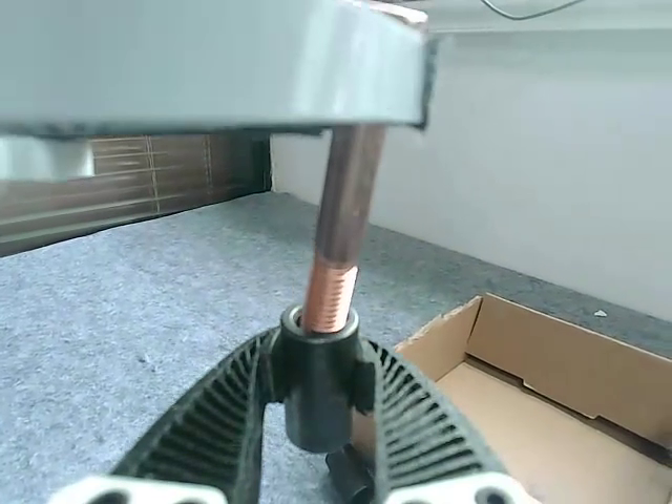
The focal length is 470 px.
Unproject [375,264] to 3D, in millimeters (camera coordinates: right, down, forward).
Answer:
(31, 13, 539)

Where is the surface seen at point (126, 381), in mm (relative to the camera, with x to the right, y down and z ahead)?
(-164, 96, 353)

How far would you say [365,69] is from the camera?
65 millimetres

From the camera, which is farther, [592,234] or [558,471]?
[592,234]

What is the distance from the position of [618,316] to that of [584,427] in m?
0.17

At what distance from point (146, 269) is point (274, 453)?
31.8cm

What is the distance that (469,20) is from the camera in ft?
1.55

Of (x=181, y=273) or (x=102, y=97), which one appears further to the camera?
(x=181, y=273)

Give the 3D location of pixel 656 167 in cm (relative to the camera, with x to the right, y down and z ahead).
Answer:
(26.1, -7.2, 40.2)

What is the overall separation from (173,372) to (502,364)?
247mm

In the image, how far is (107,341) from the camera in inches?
15.76

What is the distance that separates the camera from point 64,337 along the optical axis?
15.95 inches

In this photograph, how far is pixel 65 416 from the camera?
31.9cm

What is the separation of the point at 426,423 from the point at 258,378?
39mm

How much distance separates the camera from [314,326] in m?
0.11

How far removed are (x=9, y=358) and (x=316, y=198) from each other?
46.4cm

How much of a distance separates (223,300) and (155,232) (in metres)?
0.23

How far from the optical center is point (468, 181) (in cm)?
53.5

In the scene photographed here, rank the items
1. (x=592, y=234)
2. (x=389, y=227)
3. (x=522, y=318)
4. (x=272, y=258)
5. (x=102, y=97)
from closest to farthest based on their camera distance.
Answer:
(x=102, y=97), (x=522, y=318), (x=592, y=234), (x=272, y=258), (x=389, y=227)

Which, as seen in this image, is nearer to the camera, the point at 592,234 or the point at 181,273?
the point at 592,234

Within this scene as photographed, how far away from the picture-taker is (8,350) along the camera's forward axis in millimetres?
388

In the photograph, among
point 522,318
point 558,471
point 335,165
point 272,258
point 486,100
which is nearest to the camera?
point 335,165

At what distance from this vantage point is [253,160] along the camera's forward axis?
799 millimetres
